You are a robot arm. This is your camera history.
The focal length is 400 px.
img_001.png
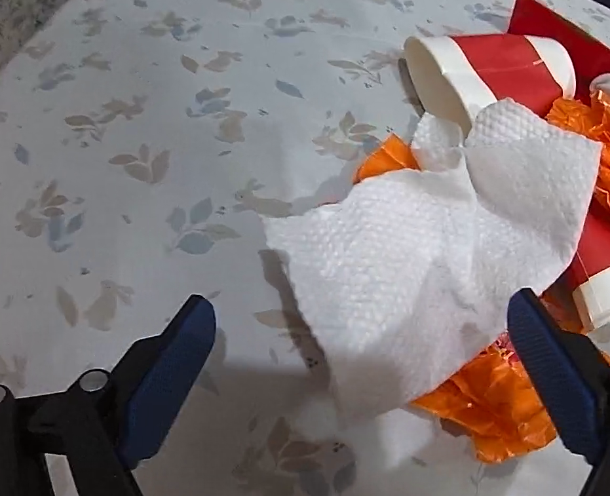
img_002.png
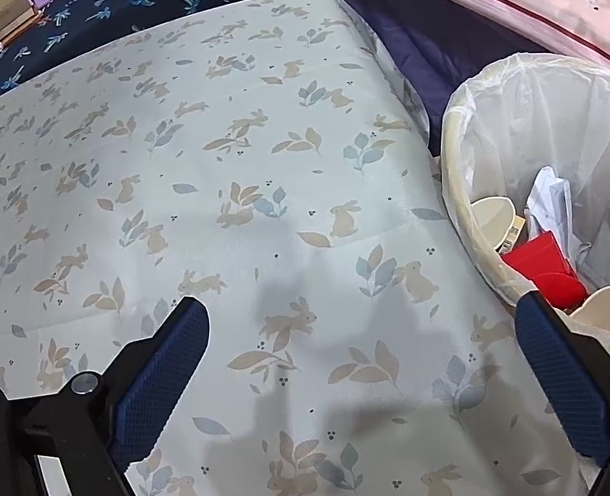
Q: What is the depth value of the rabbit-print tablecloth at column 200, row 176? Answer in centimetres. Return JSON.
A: {"value_cm": 27.1}
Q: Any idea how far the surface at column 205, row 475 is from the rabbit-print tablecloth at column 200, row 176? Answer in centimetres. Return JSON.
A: {"value_cm": 19.0}
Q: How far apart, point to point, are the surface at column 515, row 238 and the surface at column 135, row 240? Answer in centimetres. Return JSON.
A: {"value_cm": 33.5}
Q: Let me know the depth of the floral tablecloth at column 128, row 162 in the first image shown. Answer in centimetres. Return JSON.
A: {"value_cm": 19.1}
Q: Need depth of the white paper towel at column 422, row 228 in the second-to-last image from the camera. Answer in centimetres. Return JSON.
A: {"value_cm": 14.6}
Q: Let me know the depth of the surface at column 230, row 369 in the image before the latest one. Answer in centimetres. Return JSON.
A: {"value_cm": 15.5}
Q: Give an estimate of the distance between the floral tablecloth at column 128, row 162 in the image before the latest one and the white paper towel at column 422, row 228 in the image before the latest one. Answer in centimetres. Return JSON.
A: {"value_cm": 14.7}
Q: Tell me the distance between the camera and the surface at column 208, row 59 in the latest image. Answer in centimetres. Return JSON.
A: {"value_cm": 34.1}
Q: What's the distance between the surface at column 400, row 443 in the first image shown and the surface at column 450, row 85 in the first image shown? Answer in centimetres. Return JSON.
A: {"value_cm": 16.6}
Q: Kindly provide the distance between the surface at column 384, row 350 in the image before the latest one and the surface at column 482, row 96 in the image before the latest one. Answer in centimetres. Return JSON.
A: {"value_cm": 13.0}
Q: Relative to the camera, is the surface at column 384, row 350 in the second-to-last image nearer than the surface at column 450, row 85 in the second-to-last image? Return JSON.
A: {"value": true}
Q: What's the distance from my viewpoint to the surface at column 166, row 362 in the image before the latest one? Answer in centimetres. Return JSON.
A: {"value_cm": 8.8}
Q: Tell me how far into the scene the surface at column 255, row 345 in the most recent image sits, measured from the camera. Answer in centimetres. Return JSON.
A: {"value_cm": 20.8}
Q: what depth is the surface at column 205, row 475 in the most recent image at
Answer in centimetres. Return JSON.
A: {"value_cm": 17.9}
